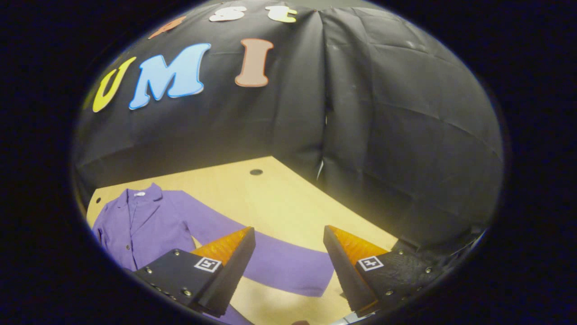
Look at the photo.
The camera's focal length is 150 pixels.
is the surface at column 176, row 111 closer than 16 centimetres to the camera nope
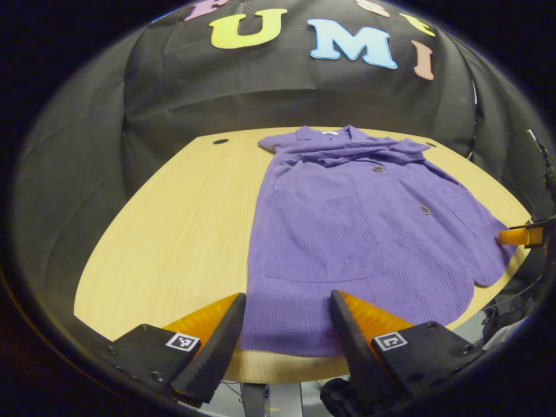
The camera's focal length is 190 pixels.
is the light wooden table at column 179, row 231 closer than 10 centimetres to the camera nope
